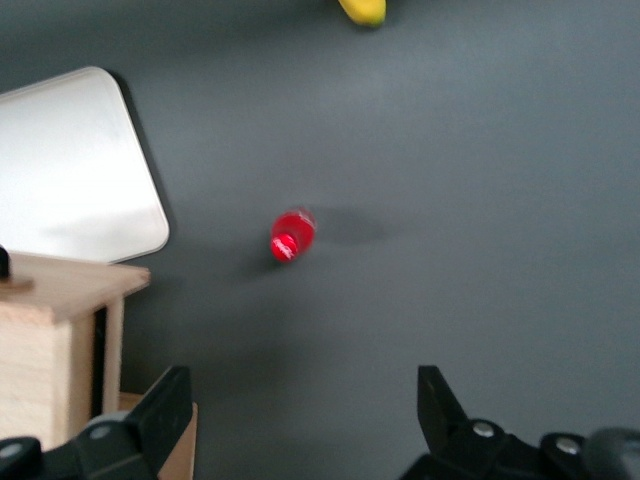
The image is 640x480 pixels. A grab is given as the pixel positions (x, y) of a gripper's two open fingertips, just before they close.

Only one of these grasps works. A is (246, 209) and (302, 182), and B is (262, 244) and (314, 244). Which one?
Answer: B

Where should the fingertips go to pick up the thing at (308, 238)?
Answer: [[289, 211], [292, 271]]

